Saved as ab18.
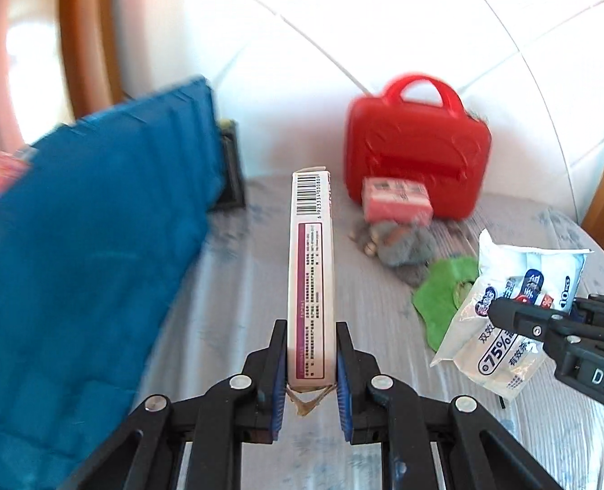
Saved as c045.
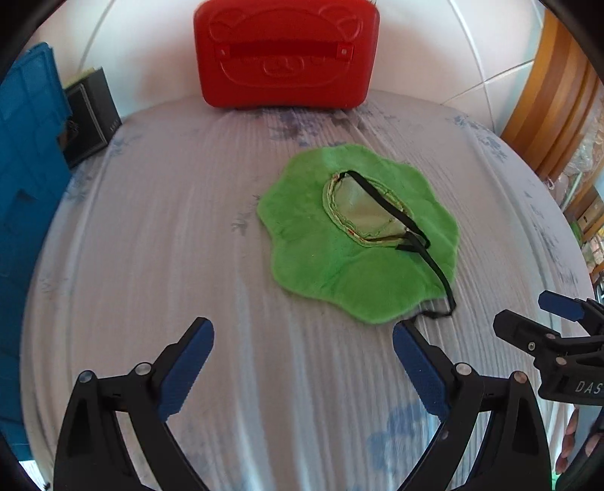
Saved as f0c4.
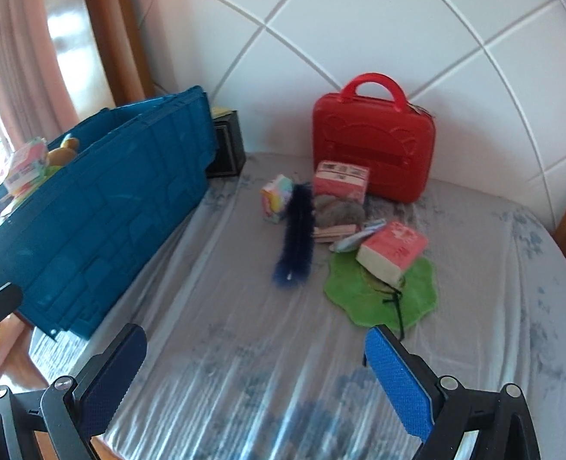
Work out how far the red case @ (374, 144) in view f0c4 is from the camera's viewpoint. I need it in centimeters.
54.1

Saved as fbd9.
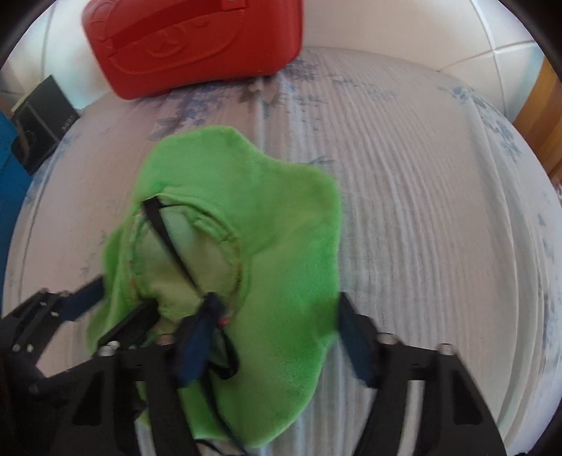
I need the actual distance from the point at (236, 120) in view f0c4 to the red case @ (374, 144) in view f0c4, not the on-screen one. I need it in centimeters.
40.6

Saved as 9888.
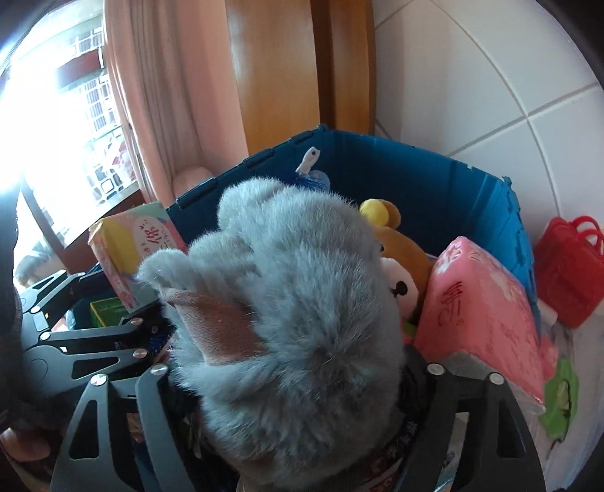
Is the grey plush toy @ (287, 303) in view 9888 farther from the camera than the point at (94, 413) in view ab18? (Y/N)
N.

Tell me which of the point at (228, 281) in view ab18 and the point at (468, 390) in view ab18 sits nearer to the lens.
point at (468, 390) in view ab18

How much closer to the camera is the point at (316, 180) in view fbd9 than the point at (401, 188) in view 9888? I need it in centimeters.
29.0

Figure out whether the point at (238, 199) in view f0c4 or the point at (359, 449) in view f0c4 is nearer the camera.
point at (359, 449) in view f0c4

